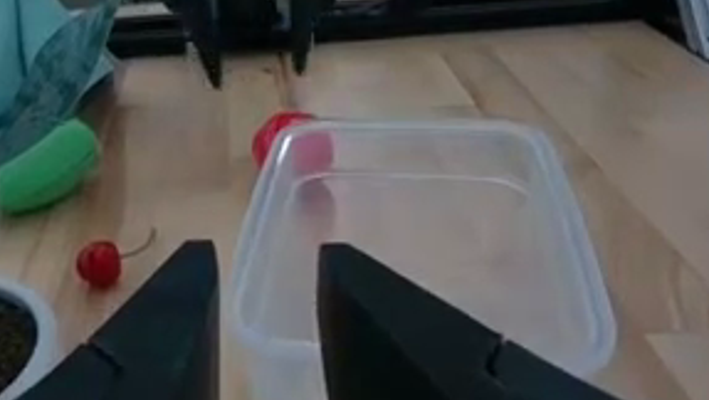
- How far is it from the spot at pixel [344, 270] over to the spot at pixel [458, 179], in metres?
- 0.332 metres
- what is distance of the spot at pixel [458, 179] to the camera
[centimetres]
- 42.4 centimetres
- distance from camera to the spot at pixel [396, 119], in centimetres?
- 61.0 centimetres
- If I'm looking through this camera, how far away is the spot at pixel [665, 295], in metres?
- 0.426 metres
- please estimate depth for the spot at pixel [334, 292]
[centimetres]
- 9.6 centimetres
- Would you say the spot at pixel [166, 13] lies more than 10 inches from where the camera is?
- yep
